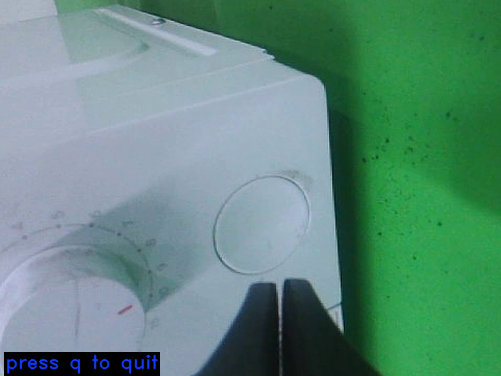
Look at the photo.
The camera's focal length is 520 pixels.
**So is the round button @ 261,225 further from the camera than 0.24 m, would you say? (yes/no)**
No.

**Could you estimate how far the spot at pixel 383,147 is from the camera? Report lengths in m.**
0.170 m.

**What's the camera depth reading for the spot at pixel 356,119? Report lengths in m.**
0.180 m.

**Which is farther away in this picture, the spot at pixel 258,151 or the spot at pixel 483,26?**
The spot at pixel 258,151.

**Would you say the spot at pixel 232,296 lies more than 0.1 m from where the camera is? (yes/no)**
Yes.

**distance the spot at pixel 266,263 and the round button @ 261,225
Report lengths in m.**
0.015 m.

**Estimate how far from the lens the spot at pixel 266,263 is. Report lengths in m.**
0.172 m.

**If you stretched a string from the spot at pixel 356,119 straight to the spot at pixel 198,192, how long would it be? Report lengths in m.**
0.063 m.

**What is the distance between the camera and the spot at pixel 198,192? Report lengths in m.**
0.153 m.

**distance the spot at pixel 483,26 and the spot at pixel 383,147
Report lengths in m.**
0.057 m.

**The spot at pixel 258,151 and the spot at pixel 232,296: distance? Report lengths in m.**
0.049 m.

